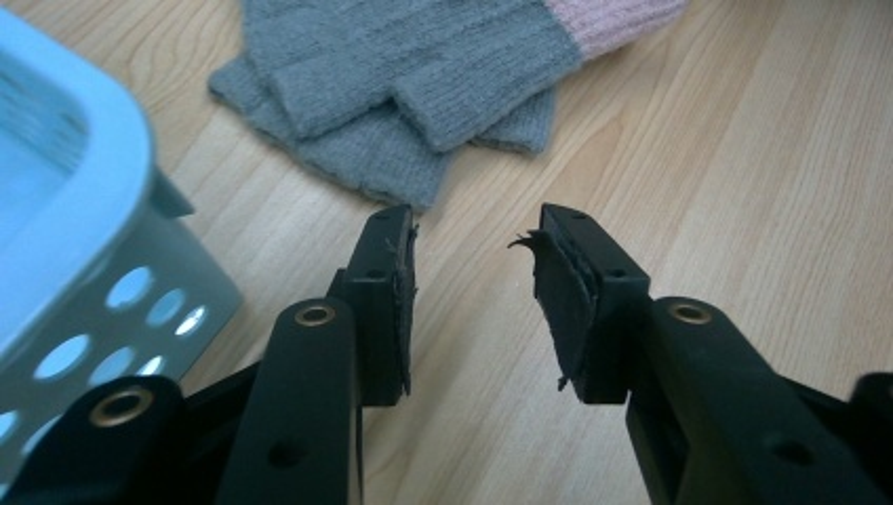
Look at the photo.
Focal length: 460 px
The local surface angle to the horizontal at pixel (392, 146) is 7 deg.
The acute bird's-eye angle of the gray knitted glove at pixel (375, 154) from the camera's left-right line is 26 deg.
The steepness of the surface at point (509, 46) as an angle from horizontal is 11 deg.
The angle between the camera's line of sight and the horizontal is 68 deg.
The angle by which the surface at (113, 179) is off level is 5 deg.
